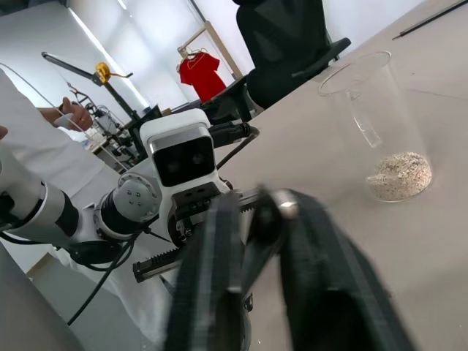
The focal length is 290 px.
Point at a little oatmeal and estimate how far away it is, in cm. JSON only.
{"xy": [400, 176], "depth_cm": 25.4}
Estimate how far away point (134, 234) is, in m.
0.358
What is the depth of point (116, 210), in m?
0.330
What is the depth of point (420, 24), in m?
0.546
